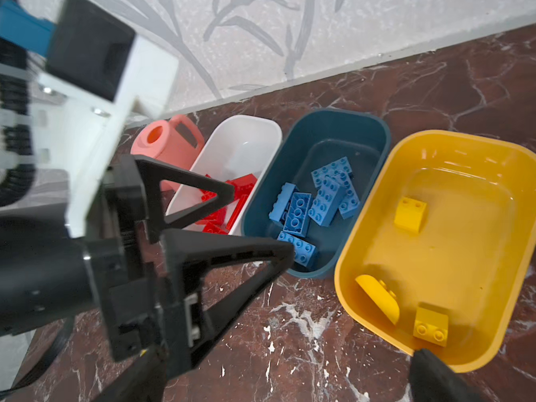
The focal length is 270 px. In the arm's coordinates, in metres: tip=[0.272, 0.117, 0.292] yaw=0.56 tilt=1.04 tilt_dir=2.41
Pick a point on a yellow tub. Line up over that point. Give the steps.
Yellow tub: at (467, 140)
Where the gripper would land: (380, 363)
Offset right in the picture ≈ 0.149 m
Offset up in the picture ≈ 0.224 m
Picture right, in the arm's axes = (cos(yaw), sin(yaw)) = (cos(0.56), sin(0.56)) = (0.847, 0.531)
Picture up, in the arm's axes = (-sin(yaw), cos(yaw)) = (-0.531, 0.847)
Move = offset right · picture right + offset up · picture up = 0.149 · (0.847, 0.531) + 0.224 · (-0.531, 0.847) = (0.007, 0.269) m
Goal = tip + move = (0.272, 0.117) + (0.007, 0.269) = (0.279, 0.386) m
Distance to move = √(0.007² + 0.269²) = 0.269 m
Lined up already (within 0.02 m)? 0.269 ≥ 0.02, so no
